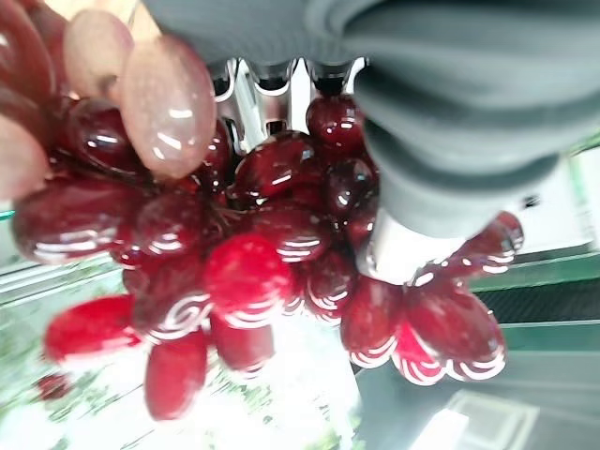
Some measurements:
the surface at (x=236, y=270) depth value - 9.2 cm.
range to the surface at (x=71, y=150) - 9.4 cm.
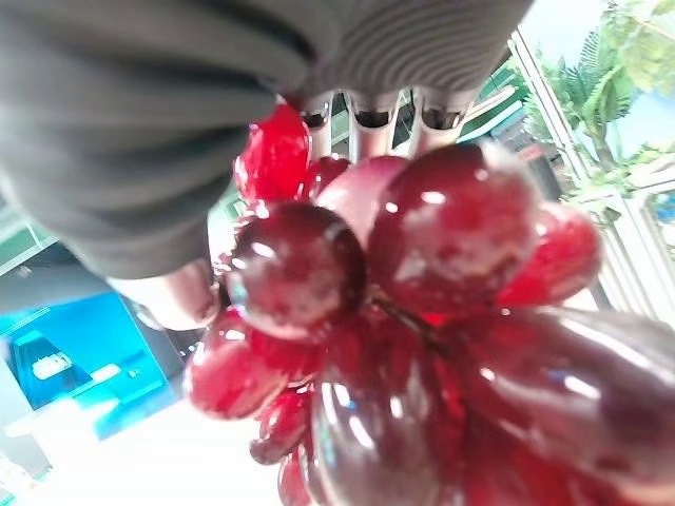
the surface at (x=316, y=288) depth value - 6.8 cm.
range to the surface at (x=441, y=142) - 11.7 cm.
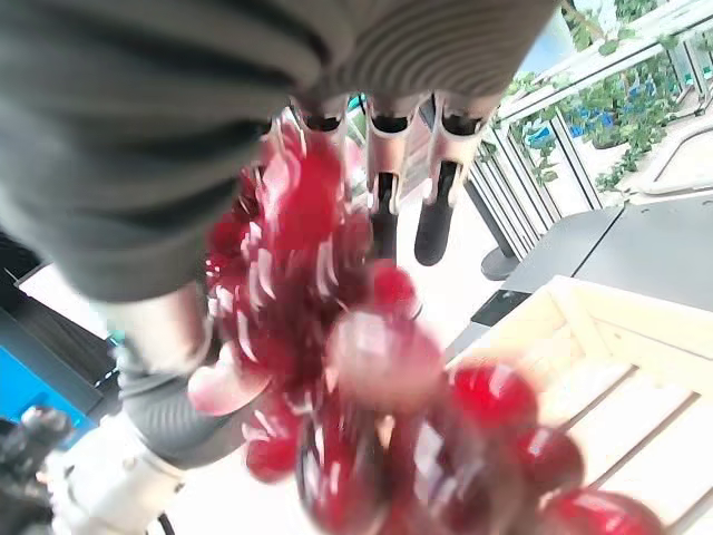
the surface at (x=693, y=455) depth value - 30.1 cm.
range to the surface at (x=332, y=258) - 11.7 cm.
